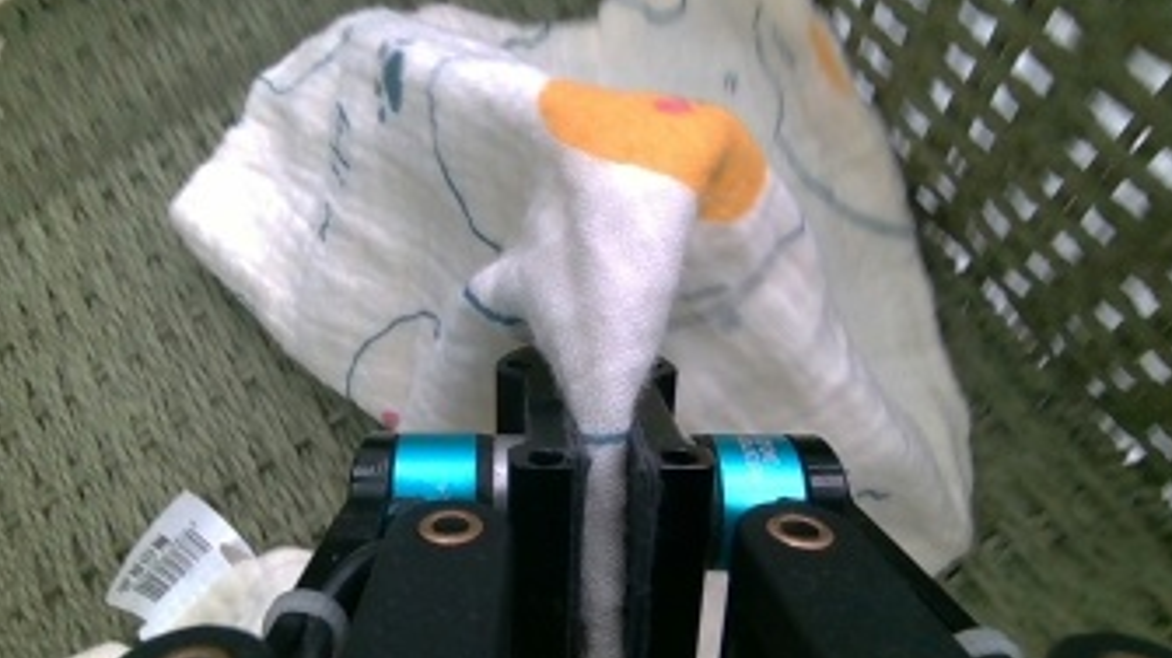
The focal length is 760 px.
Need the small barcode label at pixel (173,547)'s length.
3.4 cm.
